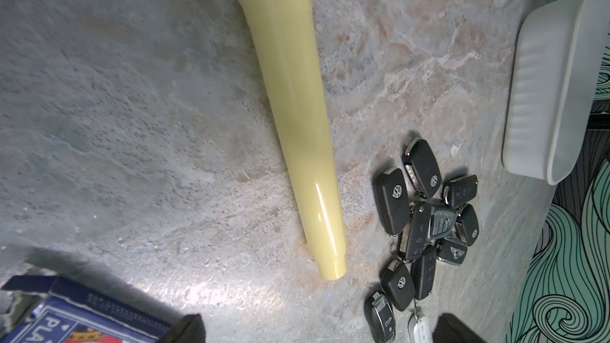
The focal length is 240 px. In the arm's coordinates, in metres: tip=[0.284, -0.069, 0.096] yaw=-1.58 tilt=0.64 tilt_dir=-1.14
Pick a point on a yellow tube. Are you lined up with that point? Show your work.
Yellow tube: at (275, 0)
Where the gripper would land, going straight down: (247, 243)
Error right in the image ≈ 0.012 m
Error up in the image ≈ 0.131 m
Image right, in the arm's axes = (cos(yaw), sin(yaw)) = (cos(-1.58), sin(-1.58)) = (-0.009, -1.000)
Image up, in the arm's axes = (-sin(yaw), cos(yaw)) = (1.000, -0.009)
Move = error right * image right + error up * image up = 0.012 * (-0.009, -1.000) + 0.131 * (1.000, -0.009) = (0.131, -0.013) m
Target = tip + move = (0.284, -0.069) + (0.131, -0.013) = (0.415, -0.082) m
Distance to move = sqrt(0.131^2 + (-0.013)^2) = 0.132 m
Lined up (within 0.02 m)? 0.132 >= 0.02, so no
